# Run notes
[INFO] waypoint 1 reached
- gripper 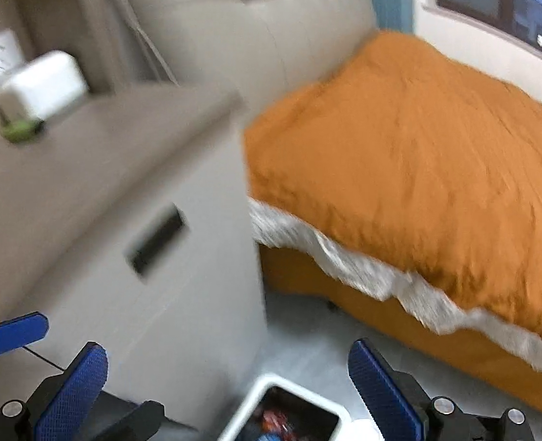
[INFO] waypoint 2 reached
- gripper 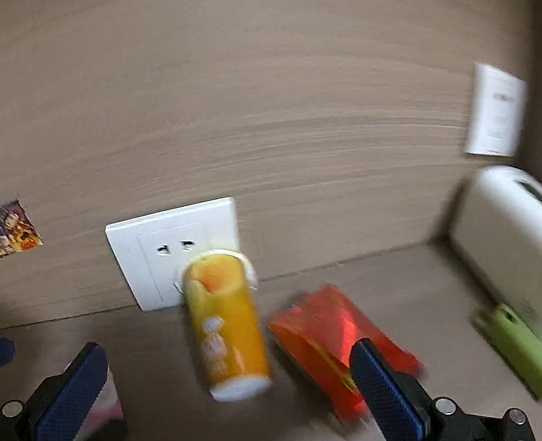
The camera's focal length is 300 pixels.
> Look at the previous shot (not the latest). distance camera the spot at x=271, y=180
Looks like 63 centimetres.
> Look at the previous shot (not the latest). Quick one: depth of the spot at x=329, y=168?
61 centimetres.
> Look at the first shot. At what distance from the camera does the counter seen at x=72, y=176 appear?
It's about 21 centimetres away.
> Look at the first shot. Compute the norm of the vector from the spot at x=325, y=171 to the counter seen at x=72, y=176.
I'd say 49 centimetres.
